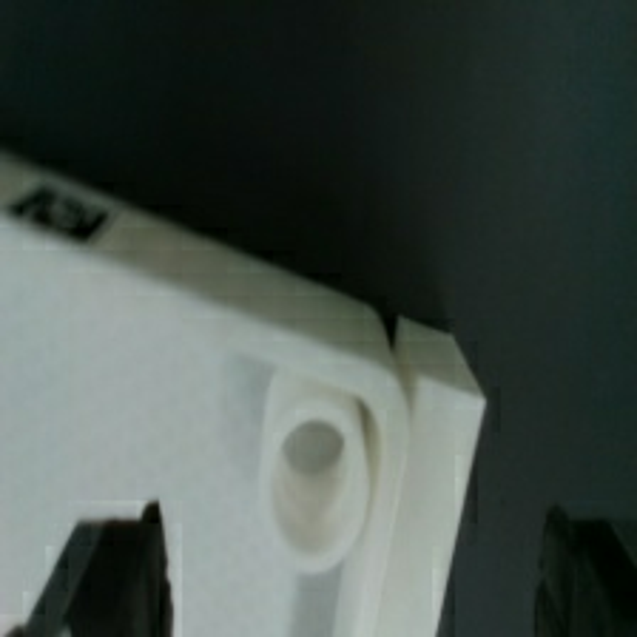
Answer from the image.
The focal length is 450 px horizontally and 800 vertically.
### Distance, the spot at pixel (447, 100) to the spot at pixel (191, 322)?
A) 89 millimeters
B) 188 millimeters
A

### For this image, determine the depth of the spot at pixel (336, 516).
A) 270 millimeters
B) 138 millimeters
B

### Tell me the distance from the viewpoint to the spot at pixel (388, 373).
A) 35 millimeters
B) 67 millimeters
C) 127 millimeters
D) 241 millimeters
C

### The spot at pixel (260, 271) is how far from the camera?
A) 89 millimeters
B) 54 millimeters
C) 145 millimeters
C

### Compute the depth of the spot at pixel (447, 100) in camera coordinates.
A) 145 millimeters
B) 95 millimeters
A

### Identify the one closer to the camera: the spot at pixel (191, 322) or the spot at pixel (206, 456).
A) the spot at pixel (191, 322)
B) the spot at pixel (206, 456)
A

